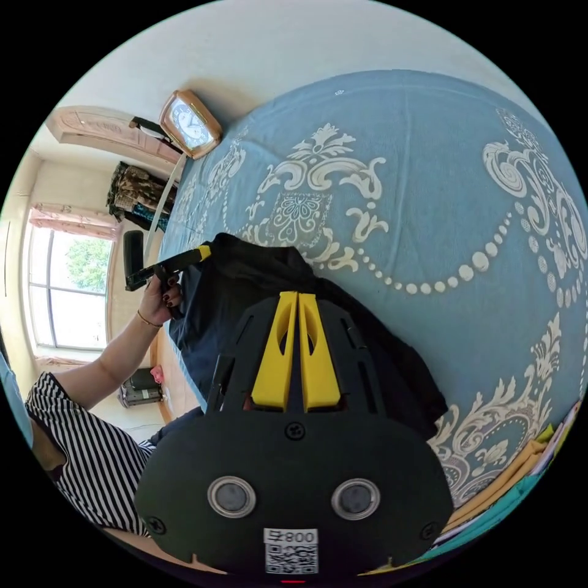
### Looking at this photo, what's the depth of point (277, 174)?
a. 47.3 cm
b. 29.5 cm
b.

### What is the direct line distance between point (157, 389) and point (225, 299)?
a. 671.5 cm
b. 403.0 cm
b.

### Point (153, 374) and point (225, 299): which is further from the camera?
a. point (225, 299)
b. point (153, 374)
b.

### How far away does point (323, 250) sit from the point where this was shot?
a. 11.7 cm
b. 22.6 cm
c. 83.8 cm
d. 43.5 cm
b.

